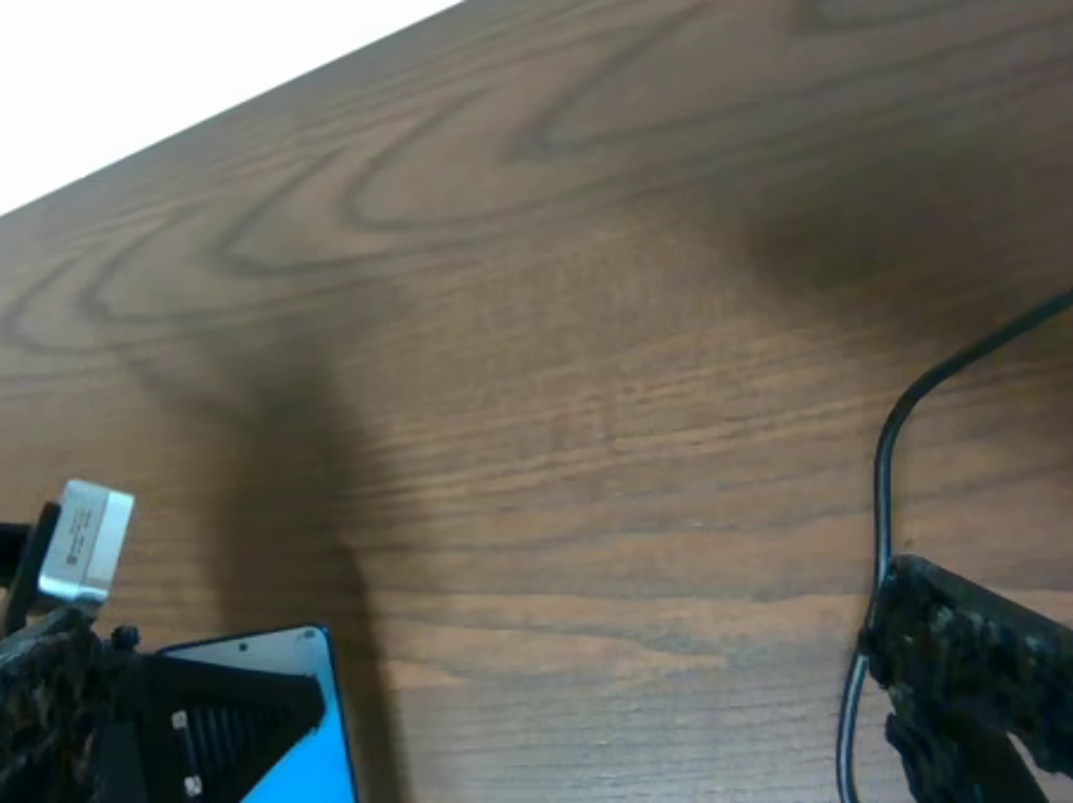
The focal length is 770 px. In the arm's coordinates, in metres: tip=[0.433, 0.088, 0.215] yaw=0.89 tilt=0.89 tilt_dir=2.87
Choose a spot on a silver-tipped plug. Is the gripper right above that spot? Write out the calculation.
Silver-tipped plug: at (86, 541)
Going straight down, the gripper lands at: (722, 663)
Gap right in the picture ≈ -0.185 m
Gap up in the picture ≈ 0.038 m
Picture right, in the arm's axes = (cos(yaw), sin(yaw)) = (cos(0.89), sin(0.89)) = (0.629, 0.777)
Picture up, in the arm's axes = (-sin(yaw), cos(yaw)) = (-0.777, 0.629)
Move = gap right * picture right + gap up * picture up = -0.185 * (0.629, 0.777) + 0.038 * (-0.777, 0.629) = (-0.146, -0.120) m
Target = tip + move = (0.433, 0.088) + (-0.146, -0.120) = (0.287, -0.032) m
Distance to move = sqrt((-0.146)^2 + (-0.120)^2) = 0.189 m
Lined up (within 0.02 m)? 0.189 >= 0.02, so no
